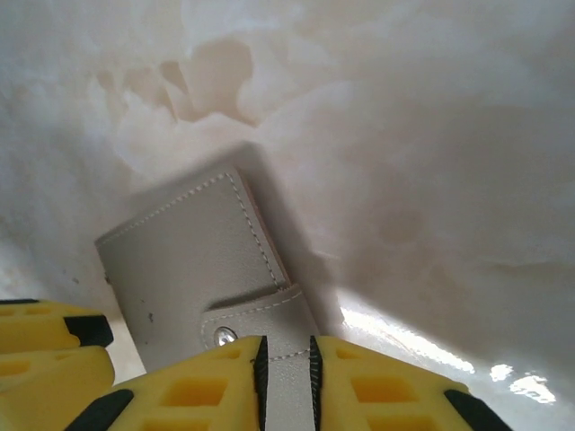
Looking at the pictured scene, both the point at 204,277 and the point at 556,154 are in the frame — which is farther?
the point at 204,277

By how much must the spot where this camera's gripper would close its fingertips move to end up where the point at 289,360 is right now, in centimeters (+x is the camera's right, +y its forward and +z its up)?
(0.0, 1.6, -0.8)

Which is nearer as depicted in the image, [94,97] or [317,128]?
[317,128]

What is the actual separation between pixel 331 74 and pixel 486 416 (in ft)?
0.29

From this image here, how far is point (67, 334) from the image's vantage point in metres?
0.15

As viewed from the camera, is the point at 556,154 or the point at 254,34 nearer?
the point at 556,154

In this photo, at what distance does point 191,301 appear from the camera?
0.12 m

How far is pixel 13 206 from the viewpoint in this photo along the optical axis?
19.7 cm

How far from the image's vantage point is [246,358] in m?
0.08

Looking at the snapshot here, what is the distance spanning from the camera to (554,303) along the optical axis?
3.36 inches

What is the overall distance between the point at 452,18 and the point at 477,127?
0.03 m

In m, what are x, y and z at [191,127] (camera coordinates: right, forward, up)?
(-0.034, 0.127, 0.033)

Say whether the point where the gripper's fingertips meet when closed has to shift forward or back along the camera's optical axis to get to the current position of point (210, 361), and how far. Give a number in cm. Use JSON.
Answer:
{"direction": "back", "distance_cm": 1.9}

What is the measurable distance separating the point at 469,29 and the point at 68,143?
0.543 feet

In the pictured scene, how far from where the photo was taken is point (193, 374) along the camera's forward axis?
7.0cm

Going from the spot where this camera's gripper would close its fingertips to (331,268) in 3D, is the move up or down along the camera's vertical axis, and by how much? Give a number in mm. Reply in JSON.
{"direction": "up", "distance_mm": 20}

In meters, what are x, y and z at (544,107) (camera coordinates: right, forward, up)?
(0.058, 0.079, 0.025)

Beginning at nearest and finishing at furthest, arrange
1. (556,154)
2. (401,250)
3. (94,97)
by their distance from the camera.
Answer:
(556,154) < (401,250) < (94,97)

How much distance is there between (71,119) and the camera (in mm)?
158

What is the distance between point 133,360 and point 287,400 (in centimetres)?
9.6

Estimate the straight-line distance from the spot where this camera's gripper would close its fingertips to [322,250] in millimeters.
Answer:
33

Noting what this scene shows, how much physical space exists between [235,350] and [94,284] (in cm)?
12.6

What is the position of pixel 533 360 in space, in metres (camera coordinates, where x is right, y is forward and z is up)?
(0.063, 0.090, -0.036)

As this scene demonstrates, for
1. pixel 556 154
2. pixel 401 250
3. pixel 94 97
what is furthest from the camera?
pixel 94 97

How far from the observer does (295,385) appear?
11.1cm

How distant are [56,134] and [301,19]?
0.13 metres

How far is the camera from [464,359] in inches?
3.85
